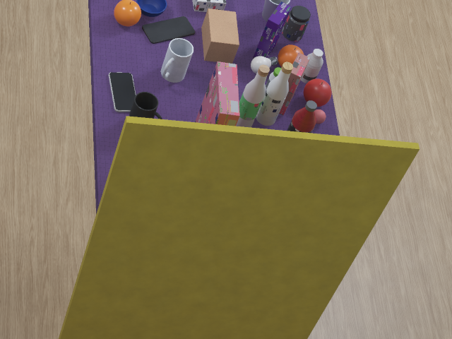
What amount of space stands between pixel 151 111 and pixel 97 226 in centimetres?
37.6

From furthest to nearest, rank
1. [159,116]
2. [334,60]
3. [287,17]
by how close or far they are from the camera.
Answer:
1. [334,60]
2. [287,17]
3. [159,116]

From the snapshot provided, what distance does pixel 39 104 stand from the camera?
191.63 inches

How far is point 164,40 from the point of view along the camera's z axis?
3.932 metres

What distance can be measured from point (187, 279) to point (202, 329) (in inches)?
11.44

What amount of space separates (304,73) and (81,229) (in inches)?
42.72

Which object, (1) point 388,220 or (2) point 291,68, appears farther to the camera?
(1) point 388,220

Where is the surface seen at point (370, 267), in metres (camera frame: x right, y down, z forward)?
(0.526, 0.356, 4.796)

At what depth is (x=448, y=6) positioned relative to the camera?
18.981ft

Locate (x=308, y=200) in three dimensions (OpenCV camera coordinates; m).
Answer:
(0.218, 0.083, 3.464)

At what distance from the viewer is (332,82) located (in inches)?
209.52

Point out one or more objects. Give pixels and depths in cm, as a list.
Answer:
- phone (168,30): 396.0 cm
- mug (176,60): 377.4 cm

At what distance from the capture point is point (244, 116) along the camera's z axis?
3.764m

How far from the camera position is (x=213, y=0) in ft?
13.230

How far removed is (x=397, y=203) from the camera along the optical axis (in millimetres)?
5017

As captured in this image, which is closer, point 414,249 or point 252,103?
point 252,103

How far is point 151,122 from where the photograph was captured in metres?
3.156

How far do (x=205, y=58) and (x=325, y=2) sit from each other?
178.6cm
